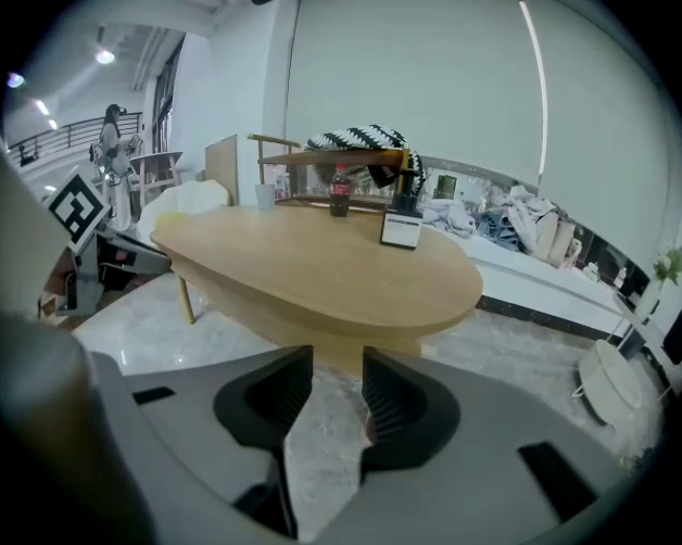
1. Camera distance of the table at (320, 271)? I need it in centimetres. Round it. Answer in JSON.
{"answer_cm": 20}
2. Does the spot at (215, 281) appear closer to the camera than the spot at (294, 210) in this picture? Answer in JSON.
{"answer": true}
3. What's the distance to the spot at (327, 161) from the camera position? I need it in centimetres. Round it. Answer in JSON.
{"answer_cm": 67}
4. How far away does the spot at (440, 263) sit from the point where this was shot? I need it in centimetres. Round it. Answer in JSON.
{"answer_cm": 24}
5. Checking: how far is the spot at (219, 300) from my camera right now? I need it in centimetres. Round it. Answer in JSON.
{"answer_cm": 22}
